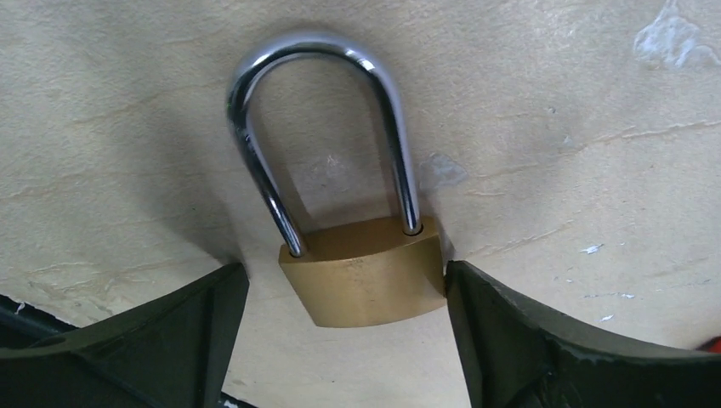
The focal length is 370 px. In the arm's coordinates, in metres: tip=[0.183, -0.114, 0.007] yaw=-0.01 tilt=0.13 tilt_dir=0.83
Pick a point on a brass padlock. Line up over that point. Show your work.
Brass padlock: at (361, 268)
Where the gripper would land: (346, 269)
Offset right in the image ≈ 0.005 m
Offset up in the image ≈ 0.021 m
Image right, in the arm's axes = (cos(yaw), sin(yaw)) = (cos(-0.01), sin(-0.01)) = (1.000, -0.010)
Image up, in the arm's axes = (-sin(yaw), cos(yaw)) = (0.010, 1.000)
Move = offset right · image right + offset up · image up = 0.005 · (1.000, -0.010) + 0.021 · (0.010, 1.000) = (0.005, 0.021) m
New position = tip + move = (0.183, -0.114) + (0.005, 0.021) = (0.188, -0.093) m
Length of the move = √(0.005² + 0.021²) = 0.022 m
Lined up before the move (within 0.02 m)? 0.022 ≥ 0.02, so no
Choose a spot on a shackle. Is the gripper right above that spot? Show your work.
Shackle: at (301, 44)
Where the gripper would land: (346, 269)
Offset right in the image ≈ -0.009 m
Offset up in the image ≈ 0.089 m
Image right, in the arm's axes = (cos(yaw), sin(yaw)) = (cos(-0.01), sin(-0.01)) = (1.000, -0.010)
Image up, in the arm's axes = (-sin(yaw), cos(yaw)) = (0.010, 1.000)
Move = offset right · image right + offset up · image up = -0.009 · (1.000, -0.010) + 0.089 · (0.010, 1.000) = (-0.008, 0.089) m
New position = tip + move = (0.183, -0.114) + (-0.008, 0.089) = (0.175, -0.025) m
Length of the move = √((-0.008)² + 0.089²) = 0.089 m
Lined up (within 0.02 m)? 0.089 ≥ 0.02, so no
